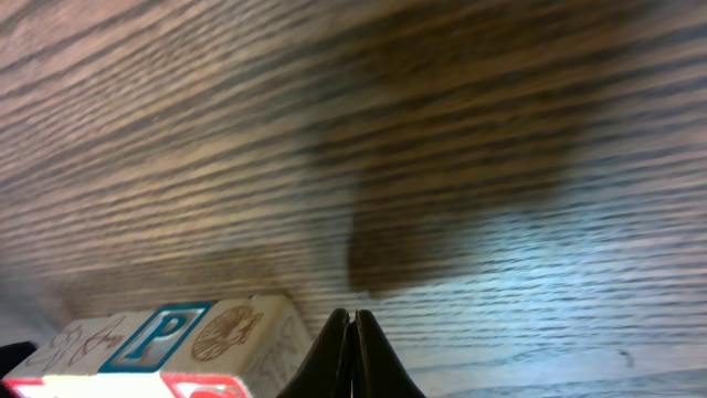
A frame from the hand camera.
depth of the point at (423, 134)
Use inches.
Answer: approx. 3.1 in
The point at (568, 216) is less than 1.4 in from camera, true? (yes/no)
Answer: no
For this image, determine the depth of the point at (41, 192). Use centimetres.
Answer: approx. 12.5 cm
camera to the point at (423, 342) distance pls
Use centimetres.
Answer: approx. 10.6 cm
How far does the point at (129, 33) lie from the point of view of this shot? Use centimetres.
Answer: approx. 8.6 cm
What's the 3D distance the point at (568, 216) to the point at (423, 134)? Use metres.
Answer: approx. 0.036 m
